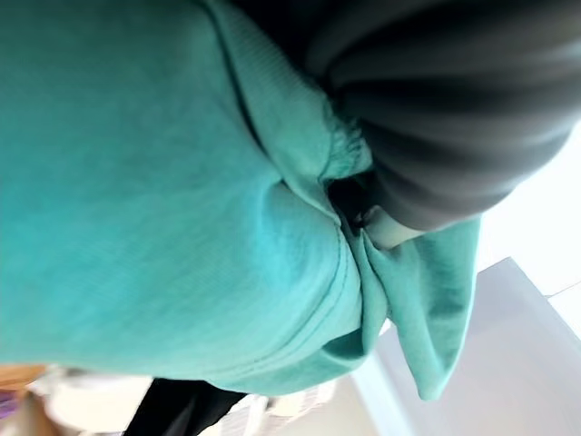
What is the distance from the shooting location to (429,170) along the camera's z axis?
73mm

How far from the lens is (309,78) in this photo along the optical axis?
0.223 ft

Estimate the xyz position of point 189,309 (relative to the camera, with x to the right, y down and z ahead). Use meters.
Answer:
(-0.027, 0.020, 0.068)

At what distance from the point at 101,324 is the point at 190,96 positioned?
52mm

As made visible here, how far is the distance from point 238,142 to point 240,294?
3.8cm

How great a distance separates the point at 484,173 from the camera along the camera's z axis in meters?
0.071

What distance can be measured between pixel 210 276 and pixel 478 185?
74 millimetres

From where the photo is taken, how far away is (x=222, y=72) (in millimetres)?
58

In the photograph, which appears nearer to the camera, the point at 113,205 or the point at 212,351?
the point at 113,205

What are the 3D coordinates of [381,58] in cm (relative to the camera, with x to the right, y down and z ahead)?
(1.7, -3.5, 5.7)

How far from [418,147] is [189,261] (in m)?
0.062

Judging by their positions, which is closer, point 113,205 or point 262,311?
point 113,205

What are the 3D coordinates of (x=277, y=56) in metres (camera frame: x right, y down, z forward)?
(-0.005, -0.038, 0.062)

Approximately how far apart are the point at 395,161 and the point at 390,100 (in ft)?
0.057

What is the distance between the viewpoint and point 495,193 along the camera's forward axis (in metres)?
0.076

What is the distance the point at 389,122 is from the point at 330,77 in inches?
0.71

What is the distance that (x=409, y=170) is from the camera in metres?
0.076

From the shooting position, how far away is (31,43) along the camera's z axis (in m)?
0.041

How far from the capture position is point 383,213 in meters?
0.096

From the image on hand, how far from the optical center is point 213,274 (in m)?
0.067
